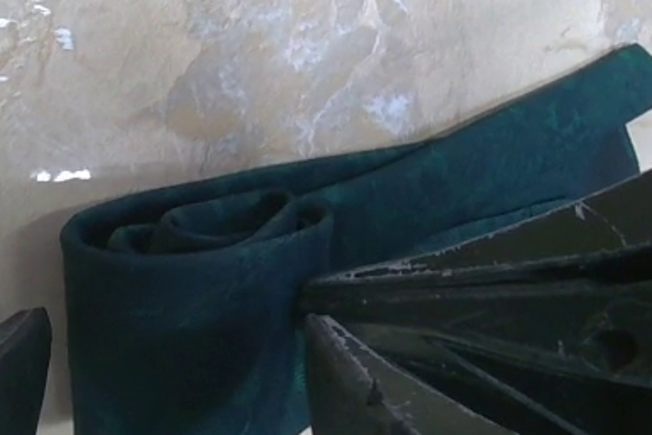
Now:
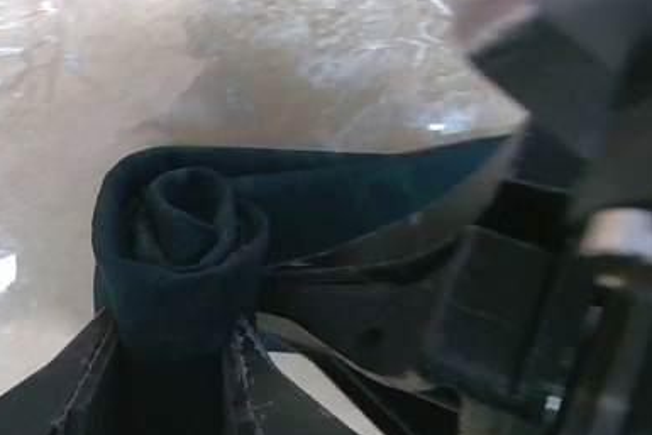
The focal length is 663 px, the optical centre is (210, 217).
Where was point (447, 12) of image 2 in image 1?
[396, 0]
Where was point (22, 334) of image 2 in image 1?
hidden
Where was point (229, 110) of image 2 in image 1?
[223, 96]
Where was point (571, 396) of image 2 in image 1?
moved
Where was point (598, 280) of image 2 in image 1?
moved
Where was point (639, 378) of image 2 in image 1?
moved
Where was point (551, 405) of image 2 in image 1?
moved
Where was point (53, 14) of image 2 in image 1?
out of view
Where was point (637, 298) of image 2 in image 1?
out of view
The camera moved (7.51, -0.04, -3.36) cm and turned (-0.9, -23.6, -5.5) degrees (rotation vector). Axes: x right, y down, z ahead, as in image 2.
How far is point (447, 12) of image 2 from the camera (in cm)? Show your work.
Match in image 1: (396, 0)
Lens distortion: small
Without the rotation = (396, 0) rotated by (0.9, 23.6, 5.5) degrees = (783, -29)
Disparity in x = 783 - 447 = 336 px
Pixels from centre = 783 - 210 = 573 px
Depth = (focal length * move right - pixels from centre * move ahead) / disparity = (663 * 7.51 - 573 * (-3.36)) / 336 = (4979.13 - (-1925.28)) / 336 = 6904.41 / 336 = 20.5 cm
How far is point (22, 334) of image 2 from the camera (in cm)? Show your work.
Match in image 1: hidden, so can't triangulate
Depth: about 21.0 cm
